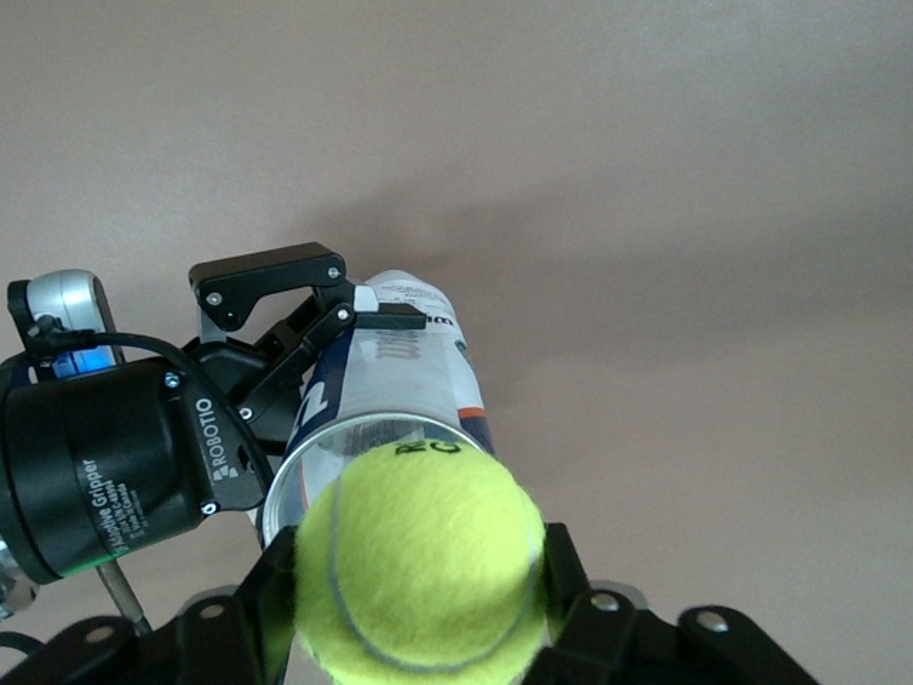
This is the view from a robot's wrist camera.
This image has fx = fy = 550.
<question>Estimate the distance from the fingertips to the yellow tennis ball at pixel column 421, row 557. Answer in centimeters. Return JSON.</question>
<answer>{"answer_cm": 4.3}</answer>
